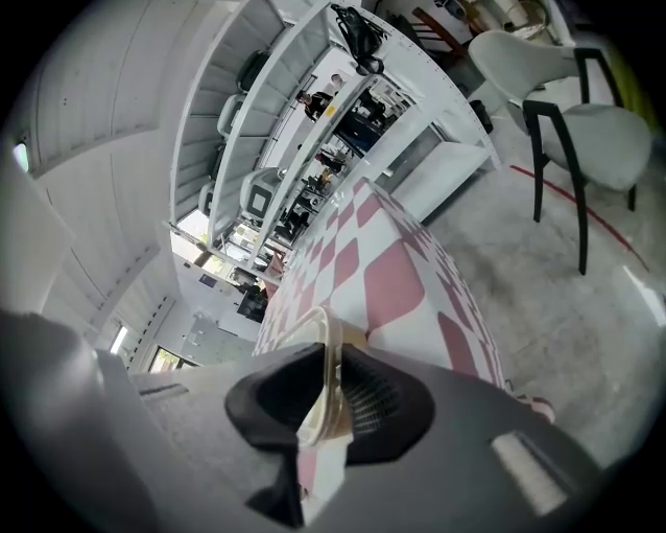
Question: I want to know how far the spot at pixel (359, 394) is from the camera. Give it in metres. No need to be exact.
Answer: 0.08 m

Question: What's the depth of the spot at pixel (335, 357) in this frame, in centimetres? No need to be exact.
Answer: 10 cm

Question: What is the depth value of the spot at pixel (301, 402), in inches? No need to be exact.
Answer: 3 in

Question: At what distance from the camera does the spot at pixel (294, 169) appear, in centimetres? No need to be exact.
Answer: 67 cm

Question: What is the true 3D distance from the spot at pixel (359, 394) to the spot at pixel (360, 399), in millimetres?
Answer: 3 mm

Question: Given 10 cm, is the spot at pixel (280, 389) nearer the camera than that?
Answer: yep

